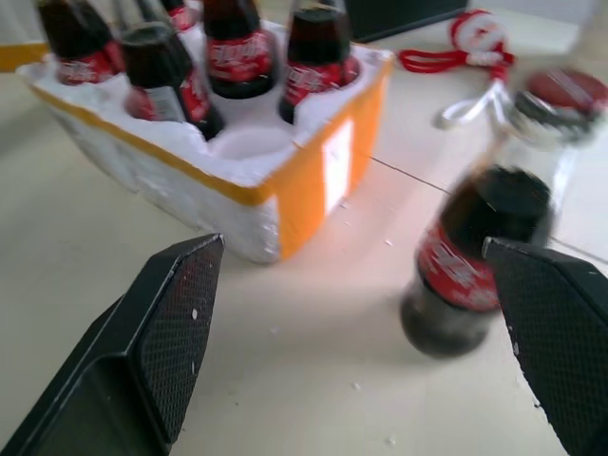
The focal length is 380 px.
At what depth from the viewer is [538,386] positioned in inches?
3.01

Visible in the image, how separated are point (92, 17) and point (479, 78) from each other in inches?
15.42

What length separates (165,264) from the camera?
0.076 meters

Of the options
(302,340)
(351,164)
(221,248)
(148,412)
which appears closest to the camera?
(148,412)

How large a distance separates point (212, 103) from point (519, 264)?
0.856ft

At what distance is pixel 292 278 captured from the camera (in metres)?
0.278

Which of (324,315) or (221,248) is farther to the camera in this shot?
(324,315)

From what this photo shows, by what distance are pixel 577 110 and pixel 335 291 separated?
183 mm

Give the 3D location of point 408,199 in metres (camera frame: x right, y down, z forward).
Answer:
(0.093, -0.024, 0.320)

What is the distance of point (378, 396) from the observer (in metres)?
0.226

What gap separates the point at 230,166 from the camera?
0.702 feet

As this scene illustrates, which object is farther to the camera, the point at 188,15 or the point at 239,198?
the point at 188,15

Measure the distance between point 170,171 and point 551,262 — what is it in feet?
0.725

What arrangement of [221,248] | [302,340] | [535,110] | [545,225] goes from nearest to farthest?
[221,248], [535,110], [545,225], [302,340]

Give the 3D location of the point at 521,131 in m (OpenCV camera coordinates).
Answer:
(0.077, -0.034, 0.130)

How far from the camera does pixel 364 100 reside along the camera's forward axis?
0.860 feet

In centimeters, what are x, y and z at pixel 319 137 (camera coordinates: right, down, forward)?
(1.2, -5.6, 23.2)

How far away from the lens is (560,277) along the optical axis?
0.071 metres

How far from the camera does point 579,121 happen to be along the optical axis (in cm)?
12.0

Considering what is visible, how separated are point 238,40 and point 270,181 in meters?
0.139

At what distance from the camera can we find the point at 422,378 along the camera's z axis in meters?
0.230

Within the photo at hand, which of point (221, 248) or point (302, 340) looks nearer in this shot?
point (221, 248)

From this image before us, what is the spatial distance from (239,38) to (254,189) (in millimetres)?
145
